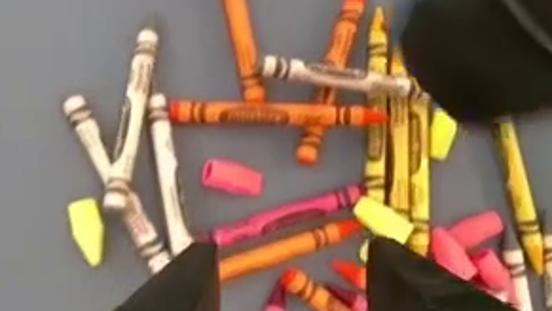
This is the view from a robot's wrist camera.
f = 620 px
Input: If you stretched a string from the surface at [164, 59] straight to the surface at [200, 40], how long would it be? No need to be exact. Write numbers in words.
Output: Eighteen millimetres.
Input: Find the real distance, not the image one, between the surface at [478, 148] and the surface at [110, 162]. No need to be exact. Write numbers in words.
Output: One hundred sixty-nine millimetres.
Input: Need depth of the surface at [200, 40] from the camera. No need to be exact. Write numbers in words.
Output: Two hundred seventy millimetres.
Input: How far is the surface at [245, 219] from me, looking through this camera? No need to be exact. Write numbers in words.
Output: Two hundred fifty-seven millimetres.
Input: Next: the surface at [482, 38] or the surface at [478, 148], which is closer to the camera?
Output: The surface at [482, 38].
